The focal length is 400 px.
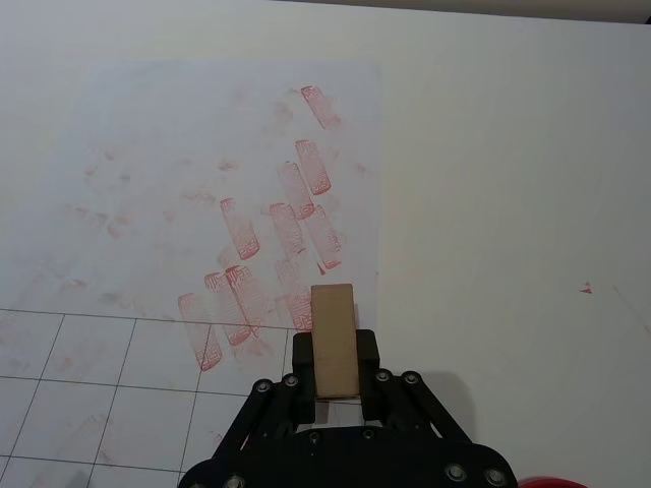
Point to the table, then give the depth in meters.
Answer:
(509, 153), 0.196 meters

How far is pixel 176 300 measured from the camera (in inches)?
7.08

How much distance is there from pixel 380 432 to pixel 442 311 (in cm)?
7.2

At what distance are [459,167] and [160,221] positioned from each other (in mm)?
148

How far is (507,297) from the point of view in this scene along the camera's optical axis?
173 millimetres

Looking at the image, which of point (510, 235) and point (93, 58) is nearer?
point (510, 235)

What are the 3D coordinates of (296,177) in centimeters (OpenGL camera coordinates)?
(-1.5, 3.3, -19.8)

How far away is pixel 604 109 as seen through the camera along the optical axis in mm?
200

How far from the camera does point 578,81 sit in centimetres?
20.7

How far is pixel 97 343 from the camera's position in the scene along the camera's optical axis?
0.17 metres

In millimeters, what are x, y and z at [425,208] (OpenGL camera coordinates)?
(47, 17, -189)

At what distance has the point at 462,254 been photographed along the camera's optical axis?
18.0 centimetres

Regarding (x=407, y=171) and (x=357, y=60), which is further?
(x=357, y=60)

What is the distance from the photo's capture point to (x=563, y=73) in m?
0.21

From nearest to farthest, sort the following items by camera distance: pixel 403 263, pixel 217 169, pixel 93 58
pixel 403 263 < pixel 217 169 < pixel 93 58

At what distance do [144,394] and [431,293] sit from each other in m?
0.13

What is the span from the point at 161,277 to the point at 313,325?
7.4 cm

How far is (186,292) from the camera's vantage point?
181 millimetres

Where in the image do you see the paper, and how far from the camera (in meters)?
[153, 153], 0.207 meters
